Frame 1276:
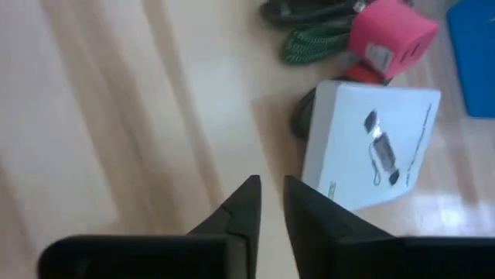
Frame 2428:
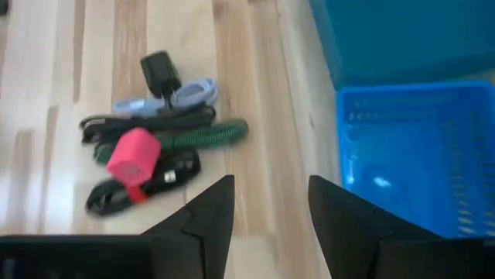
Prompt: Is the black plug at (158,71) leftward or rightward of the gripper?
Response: left

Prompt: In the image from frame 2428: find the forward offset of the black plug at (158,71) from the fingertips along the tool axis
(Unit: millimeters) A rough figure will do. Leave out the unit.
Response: 176

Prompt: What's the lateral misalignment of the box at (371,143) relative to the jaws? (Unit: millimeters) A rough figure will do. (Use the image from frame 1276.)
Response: right by 66

